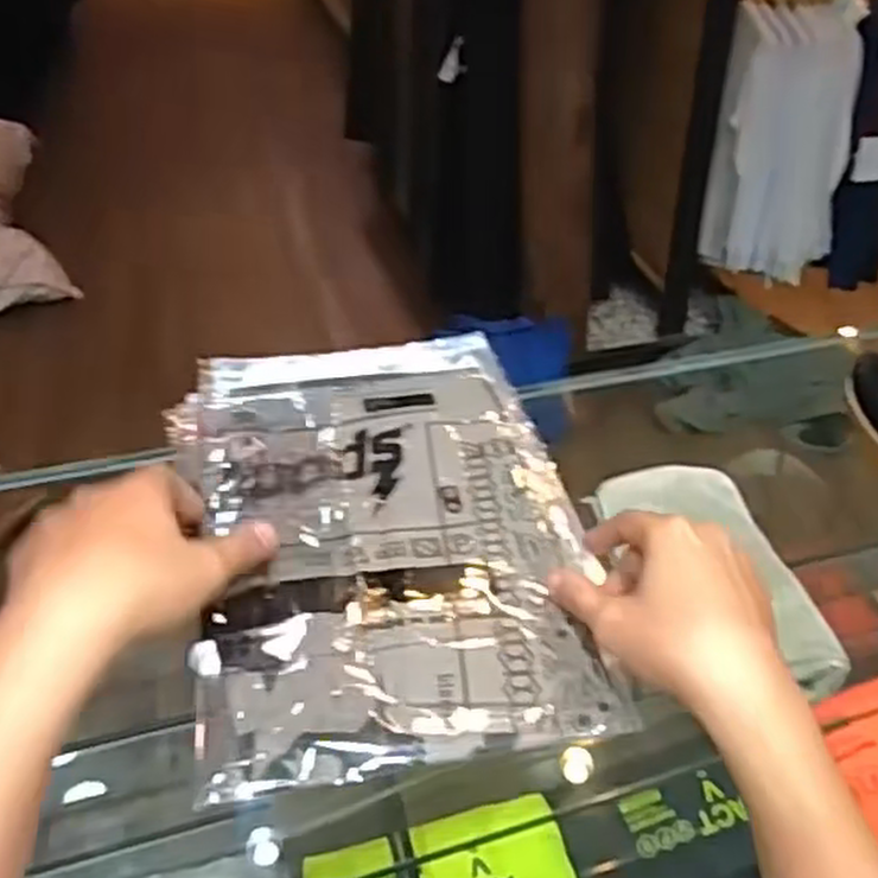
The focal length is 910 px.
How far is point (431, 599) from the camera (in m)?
0.54
